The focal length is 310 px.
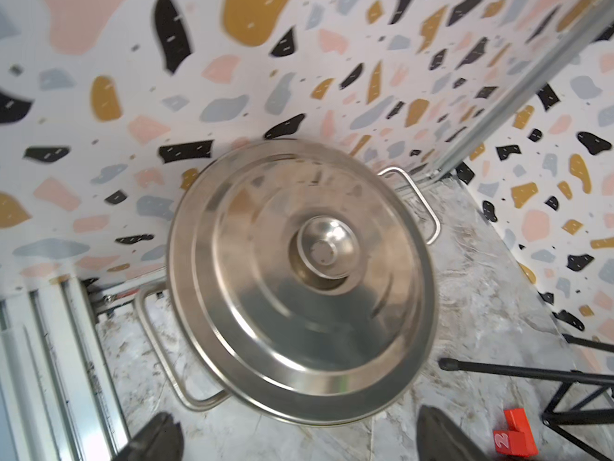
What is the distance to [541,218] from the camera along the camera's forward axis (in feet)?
2.019

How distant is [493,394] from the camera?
48.7 centimetres

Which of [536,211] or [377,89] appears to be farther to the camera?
[536,211]

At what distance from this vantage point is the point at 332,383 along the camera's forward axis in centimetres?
24.7

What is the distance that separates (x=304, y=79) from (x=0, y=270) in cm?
34.8

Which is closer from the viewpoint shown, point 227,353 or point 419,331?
point 227,353

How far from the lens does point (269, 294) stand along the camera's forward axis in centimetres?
25.8

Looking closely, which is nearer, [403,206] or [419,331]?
[419,331]

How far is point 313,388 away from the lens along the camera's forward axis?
24.1 cm

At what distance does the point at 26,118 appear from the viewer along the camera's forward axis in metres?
0.207

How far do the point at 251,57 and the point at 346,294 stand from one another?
202mm

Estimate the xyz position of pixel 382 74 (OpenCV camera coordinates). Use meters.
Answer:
(0.085, -0.164, 0.367)

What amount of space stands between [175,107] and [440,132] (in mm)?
486

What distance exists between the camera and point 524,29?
438 millimetres

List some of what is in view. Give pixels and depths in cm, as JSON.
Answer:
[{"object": "round lid", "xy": [293, 305], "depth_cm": 25.8}]

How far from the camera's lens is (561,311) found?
62.7 centimetres

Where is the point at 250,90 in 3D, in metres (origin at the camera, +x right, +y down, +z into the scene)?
(-0.052, -0.117, 0.287)

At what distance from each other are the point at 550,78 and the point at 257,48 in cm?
54.4
